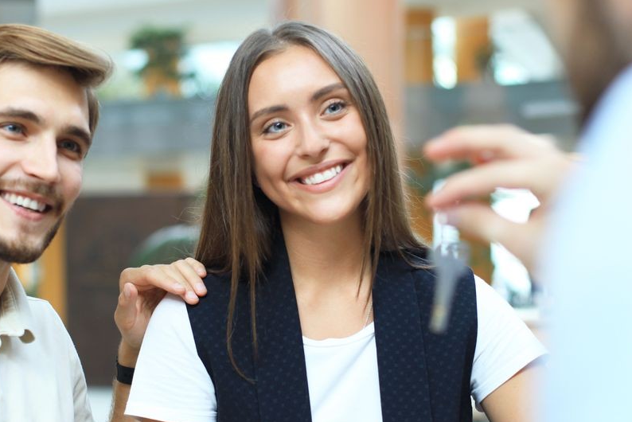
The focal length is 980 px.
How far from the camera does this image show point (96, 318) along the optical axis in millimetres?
13132

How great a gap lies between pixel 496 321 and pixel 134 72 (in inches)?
732

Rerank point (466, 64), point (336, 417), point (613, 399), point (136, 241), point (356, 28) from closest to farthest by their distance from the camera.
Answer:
point (613, 399)
point (336, 417)
point (356, 28)
point (136, 241)
point (466, 64)

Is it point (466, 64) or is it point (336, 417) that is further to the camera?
point (466, 64)

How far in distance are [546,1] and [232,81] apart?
4.17 ft

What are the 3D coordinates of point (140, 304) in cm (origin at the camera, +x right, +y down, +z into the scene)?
(-35, 19, 195)

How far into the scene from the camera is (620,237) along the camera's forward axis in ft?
1.84

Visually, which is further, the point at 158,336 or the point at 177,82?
the point at 177,82

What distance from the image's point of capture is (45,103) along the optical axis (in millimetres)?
1784

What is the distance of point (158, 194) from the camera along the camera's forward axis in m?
13.5

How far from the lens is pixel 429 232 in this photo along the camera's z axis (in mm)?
2871

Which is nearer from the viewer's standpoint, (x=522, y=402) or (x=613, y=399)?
(x=613, y=399)

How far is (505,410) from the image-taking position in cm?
188

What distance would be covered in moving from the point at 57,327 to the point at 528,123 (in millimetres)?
14553

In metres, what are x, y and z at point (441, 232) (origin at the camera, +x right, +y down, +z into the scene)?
(0.13, 0.02, 1.05)

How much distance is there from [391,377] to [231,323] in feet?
1.06

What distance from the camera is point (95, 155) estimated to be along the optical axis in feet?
67.5

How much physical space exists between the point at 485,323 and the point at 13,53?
1030 mm

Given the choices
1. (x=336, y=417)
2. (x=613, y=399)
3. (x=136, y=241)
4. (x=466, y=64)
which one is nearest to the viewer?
(x=613, y=399)

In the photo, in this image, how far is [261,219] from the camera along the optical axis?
6.70 feet

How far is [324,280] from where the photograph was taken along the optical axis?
79.1 inches

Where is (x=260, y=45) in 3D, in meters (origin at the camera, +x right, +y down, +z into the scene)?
(-0.11, -0.33, 1.97)

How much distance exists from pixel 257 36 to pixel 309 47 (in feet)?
0.42
